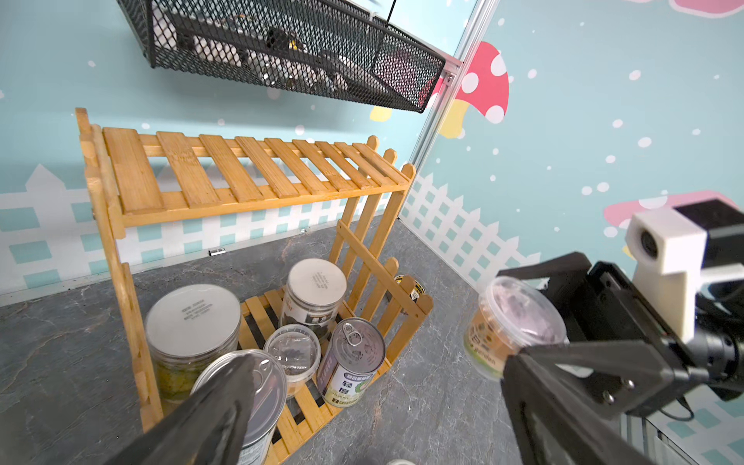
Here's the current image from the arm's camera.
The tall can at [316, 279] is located 289 millimetres from the end effector's fingertips.
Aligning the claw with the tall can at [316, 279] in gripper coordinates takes 84 millimetres to the left and 145 millimetres down.
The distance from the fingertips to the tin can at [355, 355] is 254 millimetres.
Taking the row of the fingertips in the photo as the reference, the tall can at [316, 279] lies above it.
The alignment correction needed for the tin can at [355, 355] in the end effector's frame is 26 millimetres to the left and 196 millimetres down.
